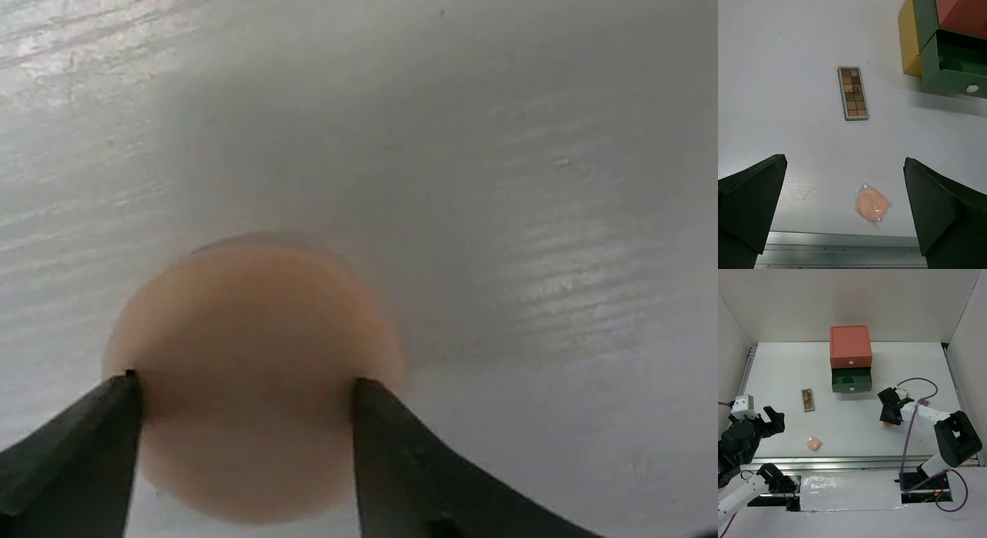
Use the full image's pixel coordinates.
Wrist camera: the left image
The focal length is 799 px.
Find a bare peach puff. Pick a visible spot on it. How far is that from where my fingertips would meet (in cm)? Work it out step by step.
Where the fingertips would meet: pixel (242, 399), depth ≈ 14.9 cm
Bare peach puff: pixel (252, 425), depth ≈ 15.5 cm
Forward = object depth - fingertip depth = 15.5 - 14.9 = 0.6 cm
Right of the fingertips ≈ 0.2 cm
Down from the fingertips ≈ 0.6 cm
Total distance = sqrt(forward^2 + right^2 + down^2) = sqrt(0.6^2 + 0.2^2 + 0.6^2) = 0.9 cm
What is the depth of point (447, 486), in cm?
9.4
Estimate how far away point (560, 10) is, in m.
0.135
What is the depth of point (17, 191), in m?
0.150
